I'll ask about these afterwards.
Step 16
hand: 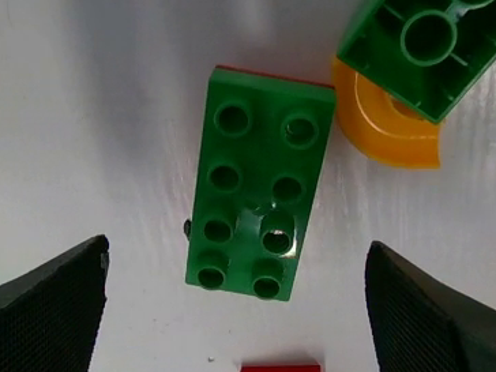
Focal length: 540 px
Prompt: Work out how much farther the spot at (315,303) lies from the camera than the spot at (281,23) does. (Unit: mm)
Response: approximately 46 millimetres

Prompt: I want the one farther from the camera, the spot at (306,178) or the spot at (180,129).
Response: the spot at (180,129)

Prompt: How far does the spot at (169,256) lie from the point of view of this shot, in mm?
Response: approximately 188 millimetres

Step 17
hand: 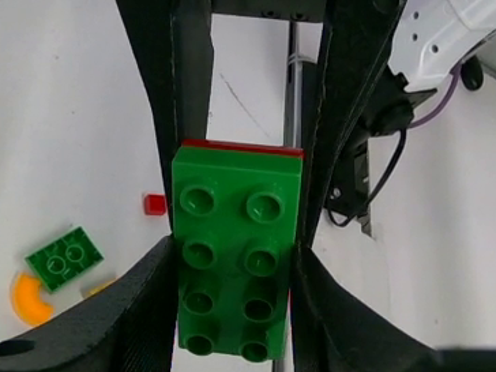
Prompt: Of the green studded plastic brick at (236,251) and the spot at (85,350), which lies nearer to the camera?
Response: the spot at (85,350)

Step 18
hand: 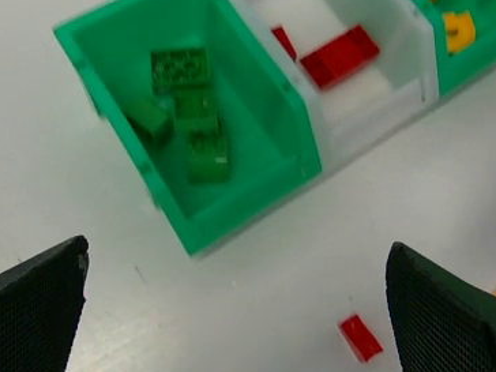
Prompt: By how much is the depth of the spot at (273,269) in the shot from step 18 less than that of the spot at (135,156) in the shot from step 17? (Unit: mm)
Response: 73 millimetres

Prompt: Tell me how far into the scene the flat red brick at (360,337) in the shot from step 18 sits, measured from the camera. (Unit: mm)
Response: approximately 390 millimetres

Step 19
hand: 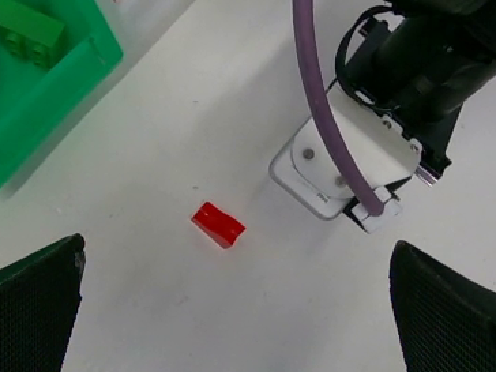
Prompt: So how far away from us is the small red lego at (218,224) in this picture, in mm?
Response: approximately 358 millimetres

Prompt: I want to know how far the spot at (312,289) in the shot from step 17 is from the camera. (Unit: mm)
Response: approximately 105 millimetres

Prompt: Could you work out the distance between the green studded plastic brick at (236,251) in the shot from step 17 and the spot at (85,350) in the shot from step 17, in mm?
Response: approximately 66 millimetres

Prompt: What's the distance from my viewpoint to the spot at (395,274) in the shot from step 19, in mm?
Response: approximately 143 millimetres

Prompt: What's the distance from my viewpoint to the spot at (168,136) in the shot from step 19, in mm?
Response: approximately 376 millimetres

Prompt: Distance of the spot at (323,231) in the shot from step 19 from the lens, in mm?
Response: approximately 395 millimetres

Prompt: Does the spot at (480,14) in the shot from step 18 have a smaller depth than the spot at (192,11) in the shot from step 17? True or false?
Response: false

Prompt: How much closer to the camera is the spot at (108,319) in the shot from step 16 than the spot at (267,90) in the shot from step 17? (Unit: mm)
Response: 412 millimetres

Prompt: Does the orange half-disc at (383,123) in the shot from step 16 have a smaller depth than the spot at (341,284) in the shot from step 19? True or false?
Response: true

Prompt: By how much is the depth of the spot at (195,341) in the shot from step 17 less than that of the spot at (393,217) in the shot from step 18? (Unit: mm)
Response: 278 millimetres

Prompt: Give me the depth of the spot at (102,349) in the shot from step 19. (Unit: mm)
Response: approximately 329 millimetres

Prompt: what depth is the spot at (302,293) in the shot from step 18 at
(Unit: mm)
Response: approximately 409 millimetres

